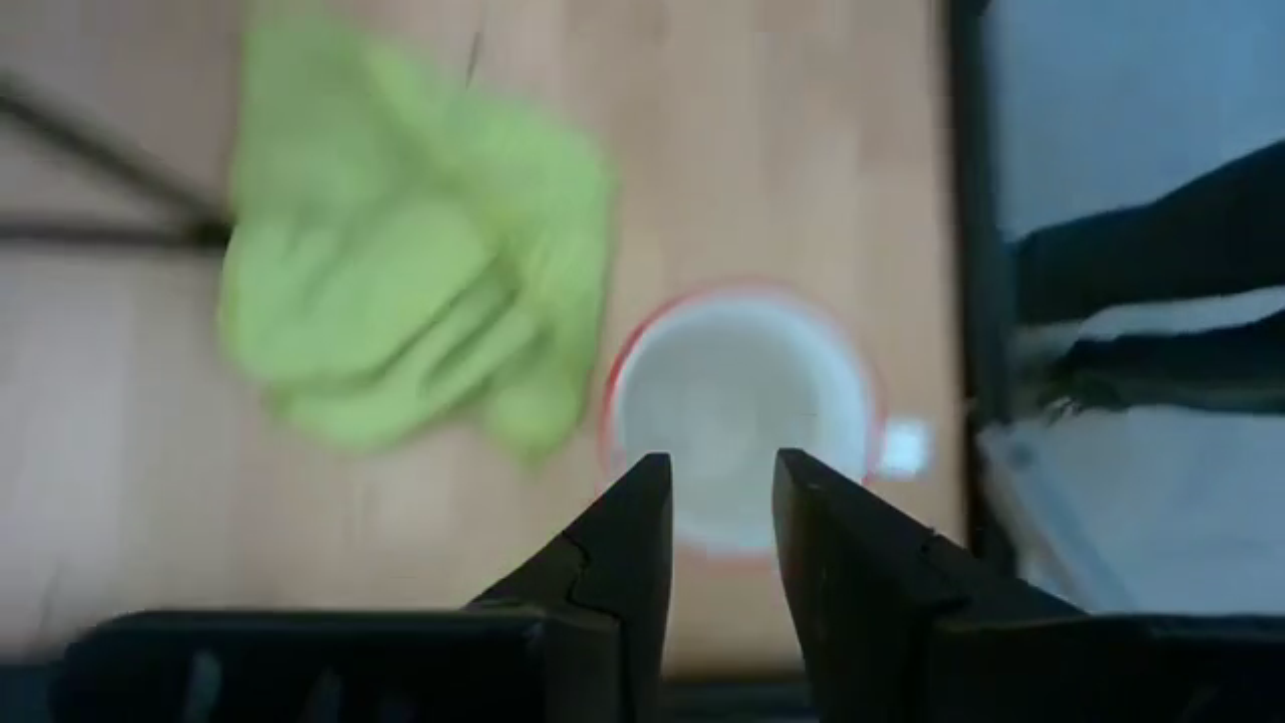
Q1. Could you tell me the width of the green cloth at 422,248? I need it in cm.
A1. 16.0 cm

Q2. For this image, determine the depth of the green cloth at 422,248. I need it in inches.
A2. 10.3 in

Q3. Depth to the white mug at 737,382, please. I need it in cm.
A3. 20.9 cm

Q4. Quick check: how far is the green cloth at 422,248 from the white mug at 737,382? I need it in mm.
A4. 142 mm

